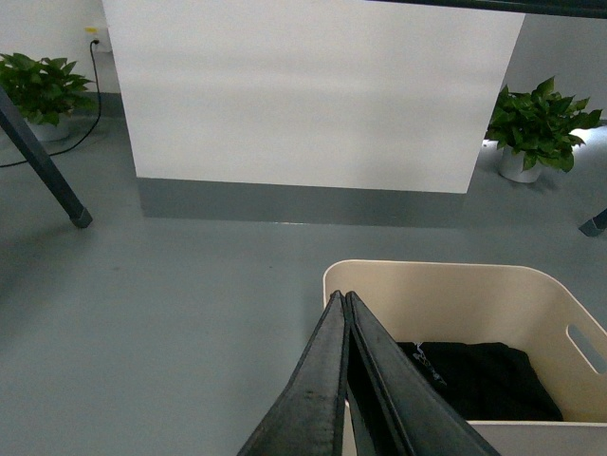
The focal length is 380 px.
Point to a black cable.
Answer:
(99,109)

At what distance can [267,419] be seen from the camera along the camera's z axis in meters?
0.060

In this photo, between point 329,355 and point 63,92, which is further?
point 63,92

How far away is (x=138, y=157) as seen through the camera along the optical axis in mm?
965

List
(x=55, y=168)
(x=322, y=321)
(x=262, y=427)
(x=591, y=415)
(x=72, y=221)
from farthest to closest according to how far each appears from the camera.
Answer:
(x=72, y=221) → (x=55, y=168) → (x=591, y=415) → (x=322, y=321) → (x=262, y=427)

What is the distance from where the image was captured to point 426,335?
665 millimetres

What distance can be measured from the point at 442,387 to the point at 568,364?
0.590ft

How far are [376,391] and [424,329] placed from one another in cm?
63.5

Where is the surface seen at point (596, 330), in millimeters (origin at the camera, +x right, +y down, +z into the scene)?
(388, 128, 496)

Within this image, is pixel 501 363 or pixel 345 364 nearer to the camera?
pixel 345 364

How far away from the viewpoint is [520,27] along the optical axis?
0.822m

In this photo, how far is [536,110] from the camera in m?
1.341

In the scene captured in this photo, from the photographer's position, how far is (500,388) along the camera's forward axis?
0.587 m

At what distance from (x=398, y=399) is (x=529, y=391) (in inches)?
25.12

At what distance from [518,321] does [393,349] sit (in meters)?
0.661

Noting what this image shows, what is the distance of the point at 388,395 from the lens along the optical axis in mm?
65

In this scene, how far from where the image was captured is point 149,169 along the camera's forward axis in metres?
0.985

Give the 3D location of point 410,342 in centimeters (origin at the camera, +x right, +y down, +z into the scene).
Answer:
(18.9, 19.2, 66.8)
